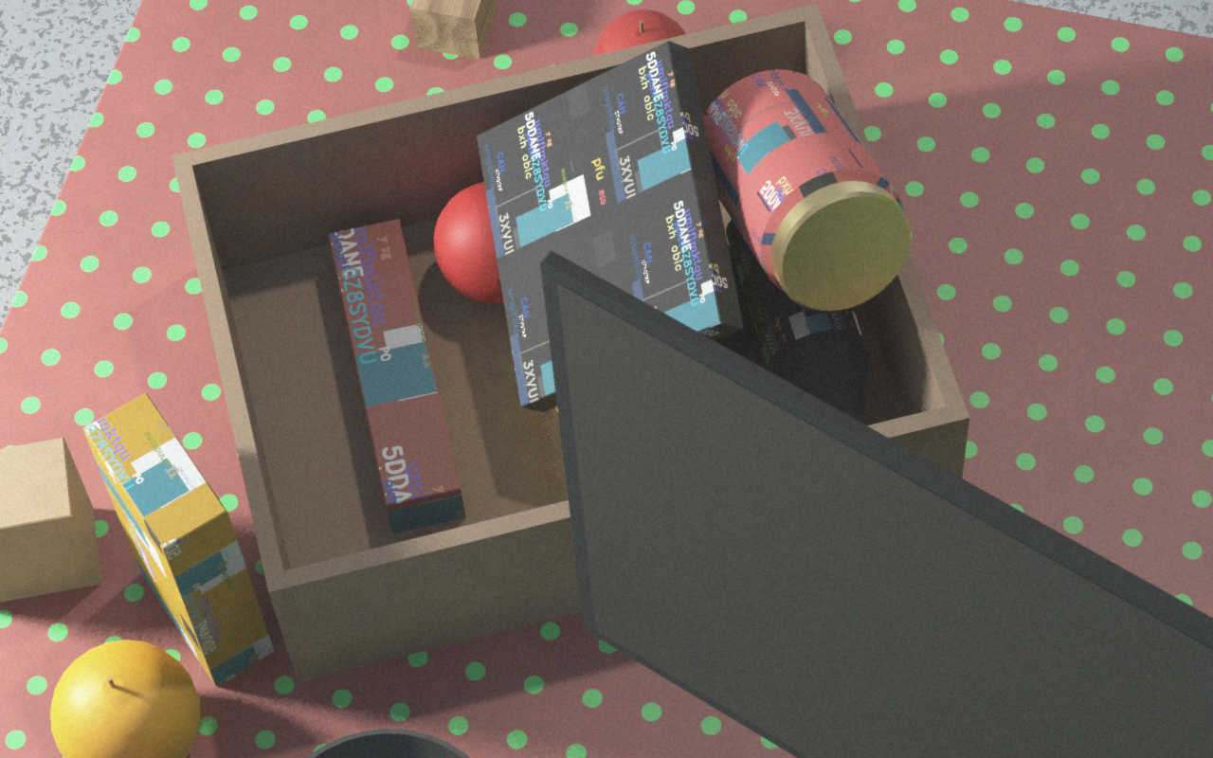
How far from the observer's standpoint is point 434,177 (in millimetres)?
1840

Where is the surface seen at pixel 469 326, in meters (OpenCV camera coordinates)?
(-0.085, -0.033, 1.838)

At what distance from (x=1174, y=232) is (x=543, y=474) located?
425 millimetres

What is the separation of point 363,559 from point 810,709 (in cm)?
28.0

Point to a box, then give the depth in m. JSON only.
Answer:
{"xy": [396, 377], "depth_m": 1.778}

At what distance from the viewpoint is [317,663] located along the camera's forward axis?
5.611 ft

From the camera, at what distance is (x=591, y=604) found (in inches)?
61.64

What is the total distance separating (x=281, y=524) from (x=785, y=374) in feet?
1.028

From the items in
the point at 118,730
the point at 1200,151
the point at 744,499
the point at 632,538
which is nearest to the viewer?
the point at 744,499

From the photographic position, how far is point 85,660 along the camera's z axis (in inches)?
65.38

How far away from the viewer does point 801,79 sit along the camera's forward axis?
5.668 ft

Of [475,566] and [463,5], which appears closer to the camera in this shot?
[475,566]

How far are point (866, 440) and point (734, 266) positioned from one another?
60.2cm

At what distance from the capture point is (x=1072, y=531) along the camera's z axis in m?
1.752

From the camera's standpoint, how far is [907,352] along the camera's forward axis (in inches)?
68.26

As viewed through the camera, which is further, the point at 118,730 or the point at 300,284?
the point at 300,284

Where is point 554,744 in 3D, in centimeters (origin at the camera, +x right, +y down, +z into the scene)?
(-3.0, 20.9, 169.8)

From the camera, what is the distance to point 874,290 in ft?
5.499
